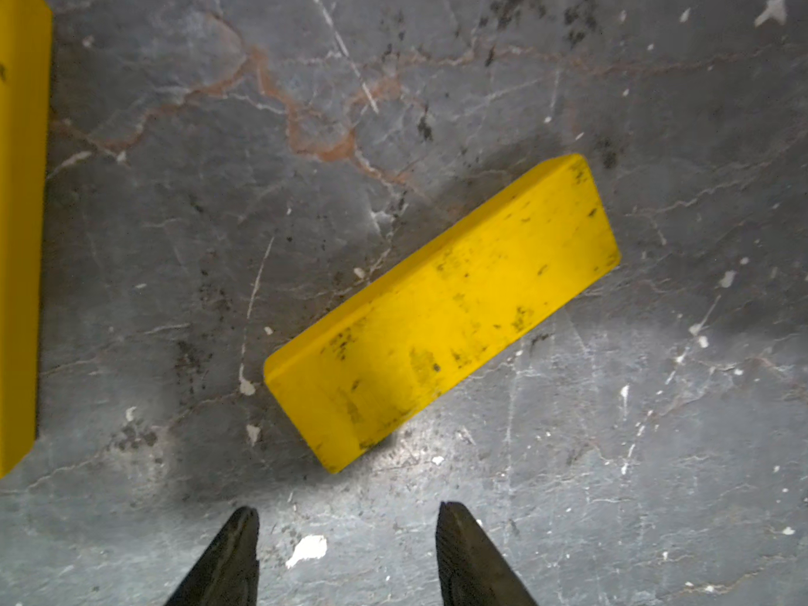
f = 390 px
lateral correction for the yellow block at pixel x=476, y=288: right
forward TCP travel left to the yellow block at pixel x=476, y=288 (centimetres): 2.3
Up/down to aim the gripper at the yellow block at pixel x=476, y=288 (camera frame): up
